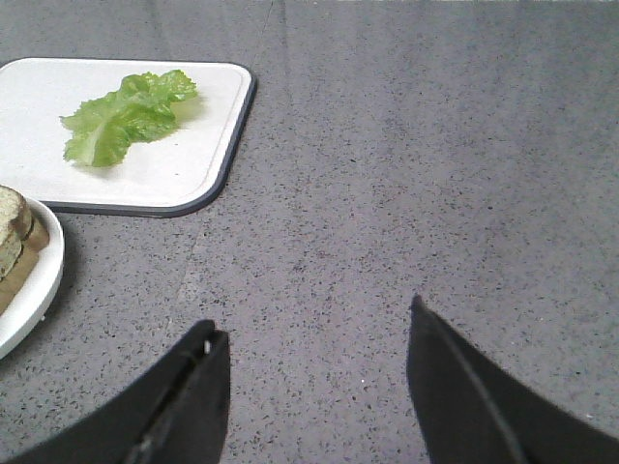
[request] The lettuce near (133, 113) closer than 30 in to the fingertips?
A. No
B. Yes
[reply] B
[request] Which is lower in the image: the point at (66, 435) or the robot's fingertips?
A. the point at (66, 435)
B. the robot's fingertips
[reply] A
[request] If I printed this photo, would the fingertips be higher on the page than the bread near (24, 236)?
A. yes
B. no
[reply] B
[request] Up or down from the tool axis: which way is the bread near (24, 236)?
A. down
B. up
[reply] A
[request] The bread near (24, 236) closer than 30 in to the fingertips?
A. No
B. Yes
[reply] B
